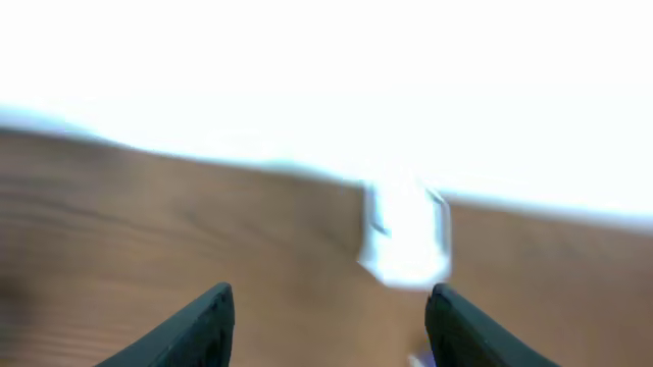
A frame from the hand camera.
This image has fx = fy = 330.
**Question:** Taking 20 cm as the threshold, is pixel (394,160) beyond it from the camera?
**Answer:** yes

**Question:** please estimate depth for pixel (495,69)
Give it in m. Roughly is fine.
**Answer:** 0.38 m

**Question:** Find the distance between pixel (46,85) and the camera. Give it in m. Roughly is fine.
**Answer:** 0.40 m

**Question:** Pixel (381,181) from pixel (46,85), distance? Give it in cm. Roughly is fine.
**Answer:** 43 cm

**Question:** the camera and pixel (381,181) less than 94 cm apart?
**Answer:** yes

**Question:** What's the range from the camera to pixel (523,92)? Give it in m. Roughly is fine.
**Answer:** 0.41 m

